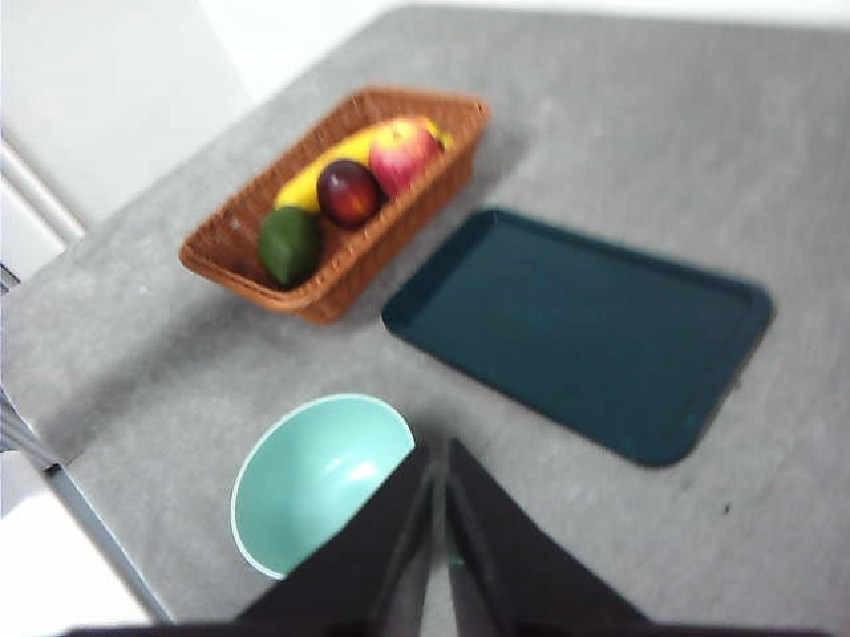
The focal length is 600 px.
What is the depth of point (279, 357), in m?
0.523
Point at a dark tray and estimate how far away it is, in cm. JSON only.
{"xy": [618, 341], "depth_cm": 43.1}
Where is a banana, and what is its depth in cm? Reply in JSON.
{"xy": [299, 193], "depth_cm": 58.9}
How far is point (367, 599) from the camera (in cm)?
7.0
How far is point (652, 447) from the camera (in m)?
0.371
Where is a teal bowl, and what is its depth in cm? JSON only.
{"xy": [320, 463], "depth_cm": 41.5}
